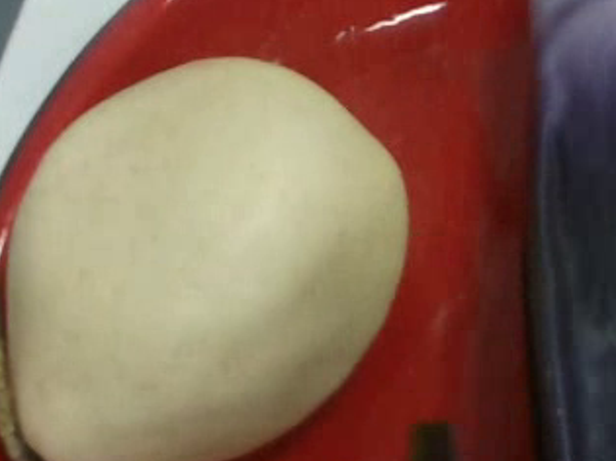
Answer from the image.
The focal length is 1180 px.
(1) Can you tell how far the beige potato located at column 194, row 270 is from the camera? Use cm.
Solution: 21.0 cm
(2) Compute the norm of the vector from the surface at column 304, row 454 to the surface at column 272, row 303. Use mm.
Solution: 57 mm
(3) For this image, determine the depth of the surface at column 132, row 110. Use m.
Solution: 0.228 m
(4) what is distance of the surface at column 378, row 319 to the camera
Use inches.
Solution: 9.5 in
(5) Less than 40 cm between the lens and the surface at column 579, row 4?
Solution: Yes
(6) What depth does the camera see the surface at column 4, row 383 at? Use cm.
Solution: 23.2 cm
